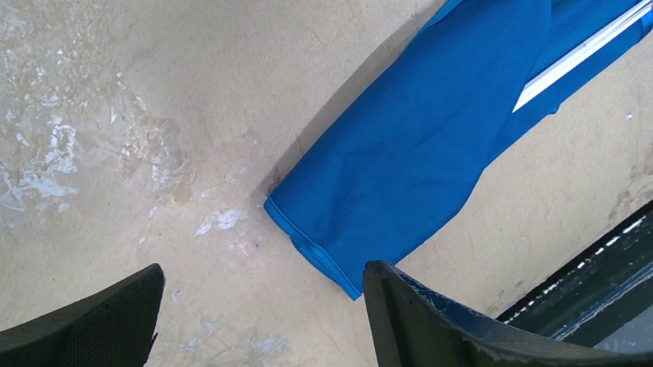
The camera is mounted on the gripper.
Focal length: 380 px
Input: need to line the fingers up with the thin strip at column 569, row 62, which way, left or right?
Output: Right
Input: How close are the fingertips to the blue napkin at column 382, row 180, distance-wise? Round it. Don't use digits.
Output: Thirteen centimetres
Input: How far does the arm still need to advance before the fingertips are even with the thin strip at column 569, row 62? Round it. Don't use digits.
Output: Fifteen centimetres
